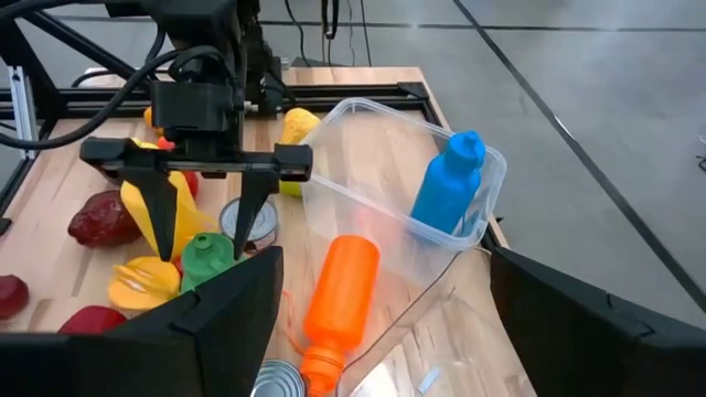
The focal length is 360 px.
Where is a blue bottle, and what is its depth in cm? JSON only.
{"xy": [452, 176], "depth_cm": 46.9}
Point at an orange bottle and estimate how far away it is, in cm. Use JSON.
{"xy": [337, 314], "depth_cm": 40.6}
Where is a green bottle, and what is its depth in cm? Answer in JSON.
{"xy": [206, 257], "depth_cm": 31.6}
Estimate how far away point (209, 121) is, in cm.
25.0
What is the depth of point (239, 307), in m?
0.075
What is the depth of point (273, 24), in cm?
269.9
